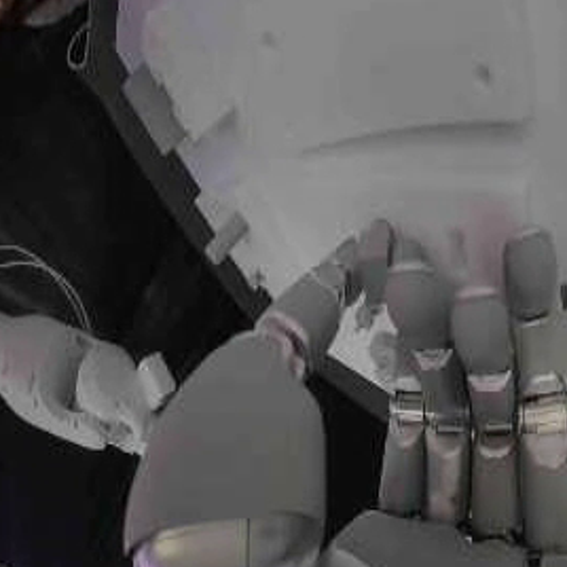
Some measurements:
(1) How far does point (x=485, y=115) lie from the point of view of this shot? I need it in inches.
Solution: 2.3 inches
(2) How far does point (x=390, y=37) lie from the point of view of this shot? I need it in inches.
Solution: 2.7 inches
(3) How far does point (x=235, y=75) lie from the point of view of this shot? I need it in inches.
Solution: 5.8 inches
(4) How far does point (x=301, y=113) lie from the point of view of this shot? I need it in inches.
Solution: 4.6 inches
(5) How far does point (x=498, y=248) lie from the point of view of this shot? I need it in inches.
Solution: 3.1 inches
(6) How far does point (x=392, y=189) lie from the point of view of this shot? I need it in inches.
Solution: 4.2 inches
